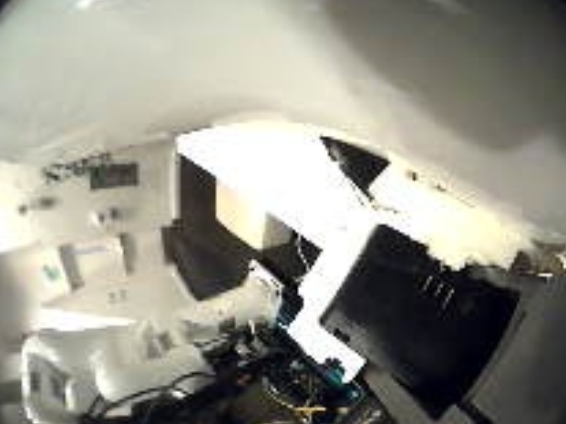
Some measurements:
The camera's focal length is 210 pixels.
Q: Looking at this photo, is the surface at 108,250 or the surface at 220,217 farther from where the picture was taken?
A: The surface at 108,250
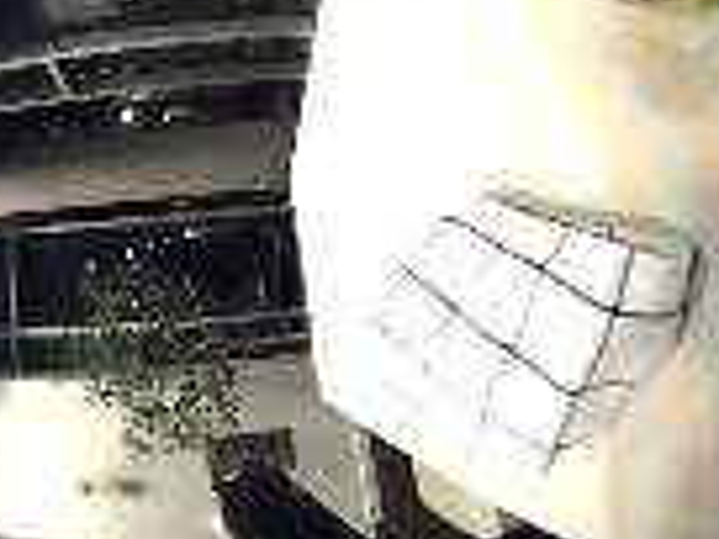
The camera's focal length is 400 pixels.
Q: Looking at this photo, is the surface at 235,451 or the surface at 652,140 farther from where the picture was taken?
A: The surface at 235,451
